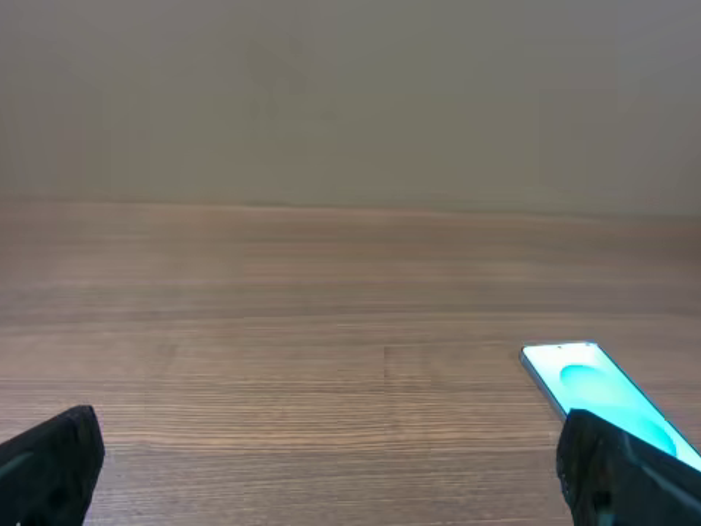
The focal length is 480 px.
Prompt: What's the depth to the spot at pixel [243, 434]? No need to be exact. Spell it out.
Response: Thirty centimetres.

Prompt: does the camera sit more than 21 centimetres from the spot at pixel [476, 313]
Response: Yes.

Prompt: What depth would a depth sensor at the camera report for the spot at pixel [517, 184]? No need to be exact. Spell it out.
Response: Sixty-four centimetres.

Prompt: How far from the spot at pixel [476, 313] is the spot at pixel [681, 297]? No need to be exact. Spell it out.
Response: Twenty-three centimetres.

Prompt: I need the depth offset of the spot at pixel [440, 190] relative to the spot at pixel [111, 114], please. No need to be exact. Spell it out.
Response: Nine centimetres.

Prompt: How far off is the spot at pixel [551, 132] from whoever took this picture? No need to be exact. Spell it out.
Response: Sixty-one centimetres.

